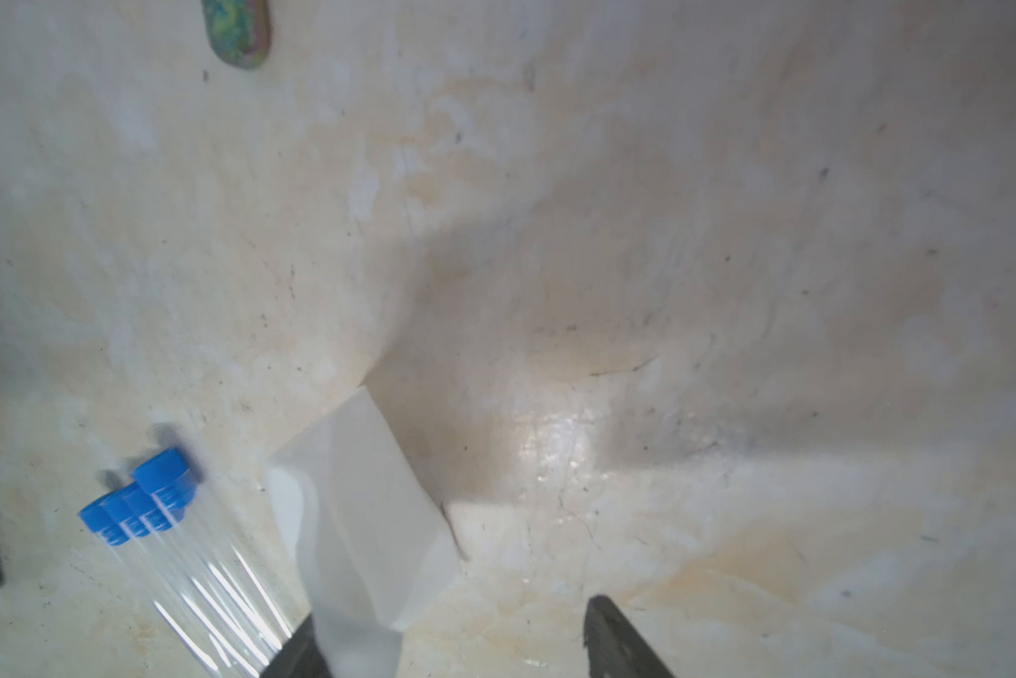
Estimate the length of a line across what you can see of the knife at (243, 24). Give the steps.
Actual span ≈ 1.5 cm
Edge pixels: (205, 29), (270, 21)
Apparent span = √((270 - 205)² + (29 - 21)²) = 65 px
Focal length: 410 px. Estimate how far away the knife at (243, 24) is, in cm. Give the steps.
Depth = focal length · actual span / apparent span = 410 · 1.5 / 65 = 9.5 cm
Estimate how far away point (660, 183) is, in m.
0.085
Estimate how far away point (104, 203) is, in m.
0.130
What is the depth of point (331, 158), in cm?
10.3
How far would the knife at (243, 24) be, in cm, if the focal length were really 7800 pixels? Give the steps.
Depth = focal length · actual span / apparent span = 7800 · 1.5 / 65 = 180.0 cm
